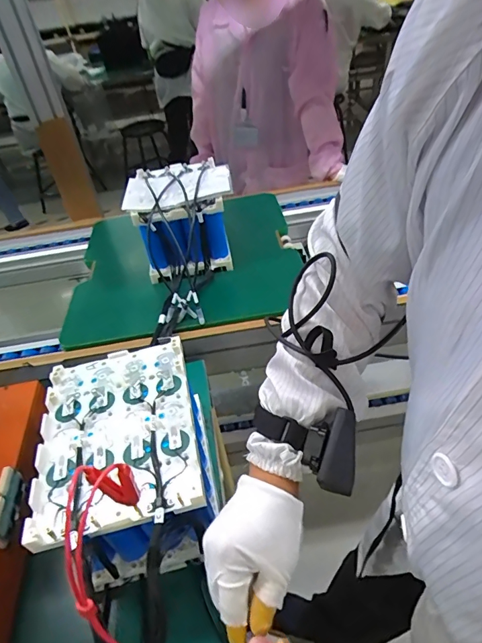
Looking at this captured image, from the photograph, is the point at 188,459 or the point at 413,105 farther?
the point at 188,459

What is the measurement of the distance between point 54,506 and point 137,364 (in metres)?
0.195

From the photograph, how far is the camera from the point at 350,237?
0.352 meters

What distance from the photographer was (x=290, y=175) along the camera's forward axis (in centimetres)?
149.2

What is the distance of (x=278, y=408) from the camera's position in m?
0.401

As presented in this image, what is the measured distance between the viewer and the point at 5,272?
1129 millimetres

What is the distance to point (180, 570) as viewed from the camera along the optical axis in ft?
1.693

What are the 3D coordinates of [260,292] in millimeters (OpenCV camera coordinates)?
(44, -64, 922)

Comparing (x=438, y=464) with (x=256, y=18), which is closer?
(x=438, y=464)

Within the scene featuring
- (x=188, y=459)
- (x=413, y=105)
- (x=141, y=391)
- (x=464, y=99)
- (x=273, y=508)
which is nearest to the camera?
(x=464, y=99)

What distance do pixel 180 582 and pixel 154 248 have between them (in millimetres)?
580

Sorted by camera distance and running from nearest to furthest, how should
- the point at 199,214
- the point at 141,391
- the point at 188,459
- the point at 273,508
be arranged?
1. the point at 273,508
2. the point at 188,459
3. the point at 141,391
4. the point at 199,214

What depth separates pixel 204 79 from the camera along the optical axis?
1457 mm

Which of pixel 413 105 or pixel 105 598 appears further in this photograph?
pixel 105 598

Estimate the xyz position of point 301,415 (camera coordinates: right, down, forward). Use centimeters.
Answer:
(5.5, 8.6, 38.6)

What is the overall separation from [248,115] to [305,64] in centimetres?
23.8

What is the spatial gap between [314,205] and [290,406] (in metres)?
0.886

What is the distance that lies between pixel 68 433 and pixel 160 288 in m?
0.546

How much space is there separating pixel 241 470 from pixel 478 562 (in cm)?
88.8

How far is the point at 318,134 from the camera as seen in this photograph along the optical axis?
3.918 ft

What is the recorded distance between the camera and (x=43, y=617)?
0.502 meters

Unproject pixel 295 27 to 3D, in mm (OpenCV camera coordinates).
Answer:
(147, -797, 1138)

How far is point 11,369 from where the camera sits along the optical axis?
76.4 cm
